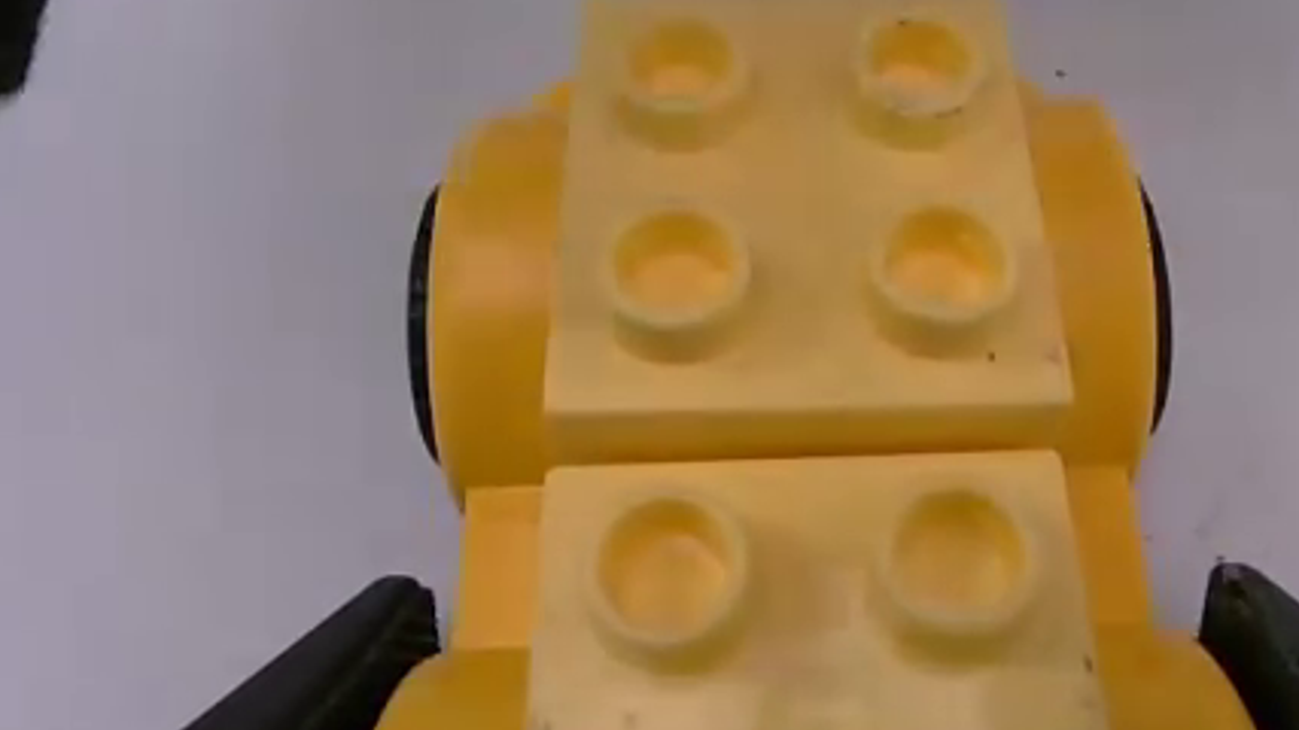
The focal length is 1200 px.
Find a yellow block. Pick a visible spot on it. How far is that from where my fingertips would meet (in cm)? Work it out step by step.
Where the fingertips would meet: at (812, 643), depth ≈ 9.5 cm
Yellow block: at (816, 701), depth ≈ 6.4 cm
Ahead = object depth - fingertip depth = 6.4 - 9.5 = -3.1 cm
Right of the fingertips ≈ 0.0 cm
Down from the fingertips ≈ -0.8 cm
Straight-line distance = √(ahead² + right² + down²) = √((-3.1)² + 0.0² + (-0.8)²) = 3.2 cm
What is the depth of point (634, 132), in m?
0.083
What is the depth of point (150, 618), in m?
0.107
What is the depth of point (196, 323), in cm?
12.4
